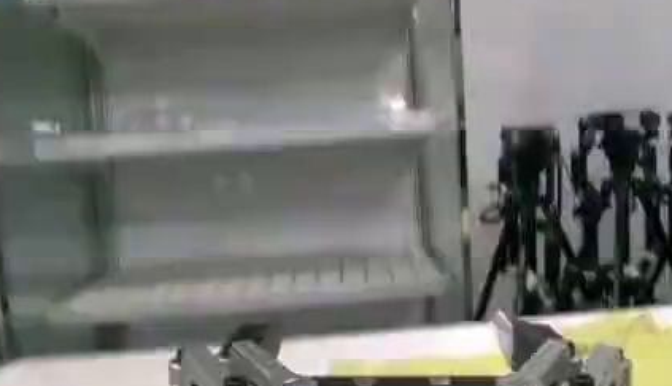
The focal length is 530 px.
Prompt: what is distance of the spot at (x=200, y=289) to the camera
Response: About 1.24 meters

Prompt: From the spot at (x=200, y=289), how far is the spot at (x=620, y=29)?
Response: About 1.59 meters

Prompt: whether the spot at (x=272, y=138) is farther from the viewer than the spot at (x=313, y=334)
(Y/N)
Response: N

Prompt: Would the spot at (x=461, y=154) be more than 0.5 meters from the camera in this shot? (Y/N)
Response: Y

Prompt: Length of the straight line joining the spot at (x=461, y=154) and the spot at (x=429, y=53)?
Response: About 0.31 meters

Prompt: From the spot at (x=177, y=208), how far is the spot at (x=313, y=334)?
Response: About 0.54 meters

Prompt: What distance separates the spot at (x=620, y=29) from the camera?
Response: About 1.75 meters

